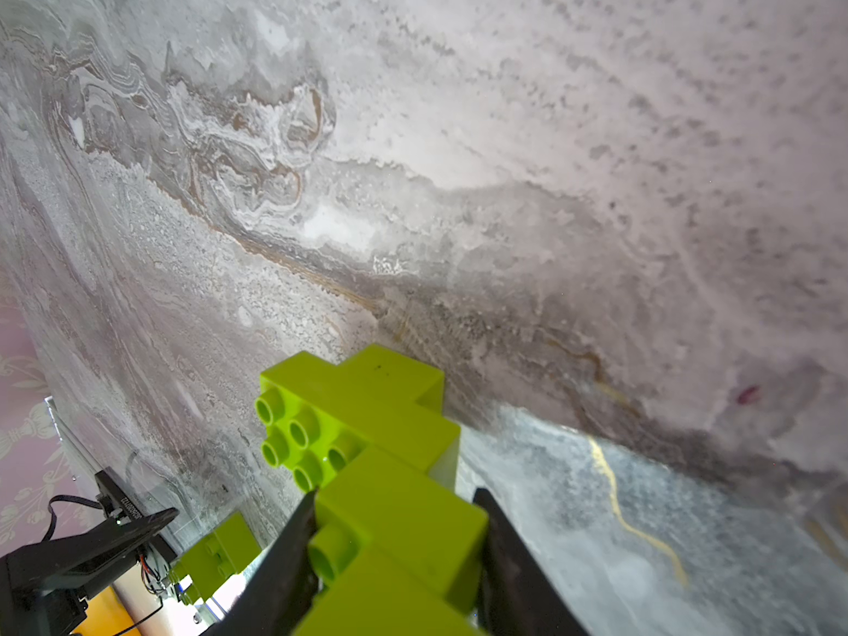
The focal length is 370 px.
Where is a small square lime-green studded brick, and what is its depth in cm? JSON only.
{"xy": [382, 507], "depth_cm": 7.7}
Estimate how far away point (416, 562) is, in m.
0.068
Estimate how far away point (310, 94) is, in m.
0.124
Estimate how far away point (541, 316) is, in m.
0.101
